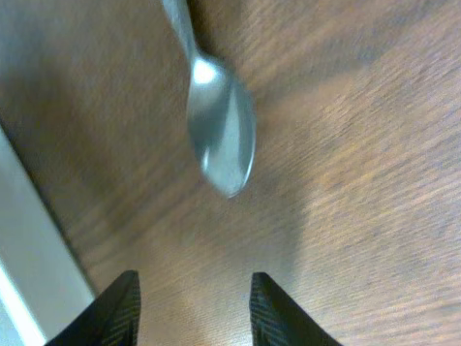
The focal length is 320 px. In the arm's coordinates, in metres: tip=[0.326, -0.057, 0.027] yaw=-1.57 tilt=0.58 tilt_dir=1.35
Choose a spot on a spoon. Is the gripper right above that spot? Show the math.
Spoon: pixel (219, 108)
Going straight down, the gripper lands at: (242, 235)
Gap right in the image ≈ -0.009 m
Gap up in the image ≈ 0.050 m
Image right, in the arm's axes = (cos(yaw), sin(yaw)) = (cos(-1.57), sin(-1.57)) = (0.001, -1.000)
Image up, in the arm's axes = (-sin(yaw), cos(yaw)) = (1.000, 0.001)
Move = gap right · image right + gap up · image up = -0.009 · (0.001, -1.000) + 0.050 · (1.000, 0.001) = (0.050, 0.009) m
New position = tip + move = (0.326, -0.057) + (0.050, 0.009) = (0.376, -0.048) m
Distance to move = √(0.050² + 0.009²) = 0.051 m
Lined up (within 0.02 m)? 0.051 ≥ 0.02, so no
